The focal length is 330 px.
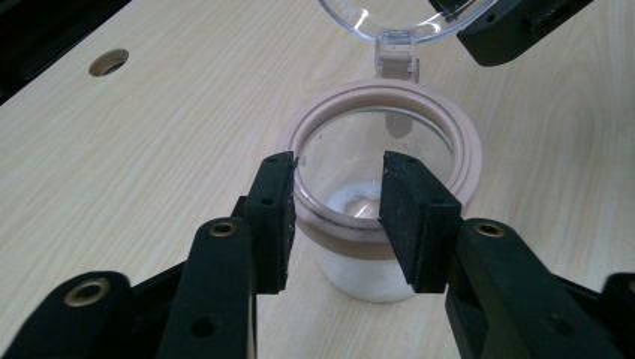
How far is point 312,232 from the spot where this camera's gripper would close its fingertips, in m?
0.02

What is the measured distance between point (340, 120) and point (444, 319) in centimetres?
12.0

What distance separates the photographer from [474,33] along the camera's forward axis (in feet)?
0.39

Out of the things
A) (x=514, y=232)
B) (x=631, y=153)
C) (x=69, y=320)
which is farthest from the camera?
(x=631, y=153)

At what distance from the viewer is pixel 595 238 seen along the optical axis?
0.595ft

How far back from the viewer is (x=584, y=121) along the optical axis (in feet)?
0.73

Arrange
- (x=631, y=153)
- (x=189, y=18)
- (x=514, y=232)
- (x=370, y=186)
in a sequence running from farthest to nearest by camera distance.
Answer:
(x=189, y=18), (x=631, y=153), (x=370, y=186), (x=514, y=232)

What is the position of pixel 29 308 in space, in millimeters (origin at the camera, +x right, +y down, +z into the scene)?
(-197, 88, 221)

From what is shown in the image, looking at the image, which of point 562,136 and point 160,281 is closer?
point 160,281

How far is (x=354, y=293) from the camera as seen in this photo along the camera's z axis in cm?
18.4

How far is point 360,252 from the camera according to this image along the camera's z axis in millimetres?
109

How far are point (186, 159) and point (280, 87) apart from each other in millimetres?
105

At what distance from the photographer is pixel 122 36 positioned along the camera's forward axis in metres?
0.41

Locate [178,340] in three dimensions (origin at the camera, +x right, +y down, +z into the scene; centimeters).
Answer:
(-2.0, 2.3, 4.7)

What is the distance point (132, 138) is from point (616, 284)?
33.2cm

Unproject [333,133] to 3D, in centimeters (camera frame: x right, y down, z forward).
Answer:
(0.7, -2.1, 14.8)

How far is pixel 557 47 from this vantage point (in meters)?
0.26

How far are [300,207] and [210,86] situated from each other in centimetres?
24.9

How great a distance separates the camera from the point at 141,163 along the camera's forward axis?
27.7cm

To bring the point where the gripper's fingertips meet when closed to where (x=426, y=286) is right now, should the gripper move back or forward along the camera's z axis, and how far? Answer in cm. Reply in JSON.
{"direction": "back", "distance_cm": 2.9}

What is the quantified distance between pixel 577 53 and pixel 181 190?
0.33m

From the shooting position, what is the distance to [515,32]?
115mm

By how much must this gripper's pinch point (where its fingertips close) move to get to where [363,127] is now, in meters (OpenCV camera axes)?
(0.011, -0.031, 0.036)

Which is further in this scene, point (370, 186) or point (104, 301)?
point (370, 186)

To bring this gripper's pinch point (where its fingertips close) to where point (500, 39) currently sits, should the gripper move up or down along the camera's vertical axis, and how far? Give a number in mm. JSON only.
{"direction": "up", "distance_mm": 58}

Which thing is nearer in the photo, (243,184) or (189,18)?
(243,184)

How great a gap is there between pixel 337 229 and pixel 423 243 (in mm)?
33
